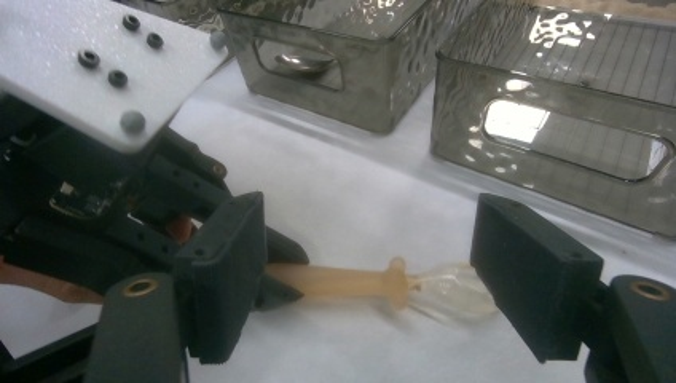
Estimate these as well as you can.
depth reading for the orange handle at (335, 283): 18 cm
depth reading for point (345, 153): 26 cm
depth reading for the whisk at (447, 291): 19 cm
depth reading for point (413, 350): 17 cm
depth reading for point (538, 241): 7 cm
depth reading for point (479, 233): 10 cm
farther item, point (633, 163) vs point (29, 158): point (633, 163)
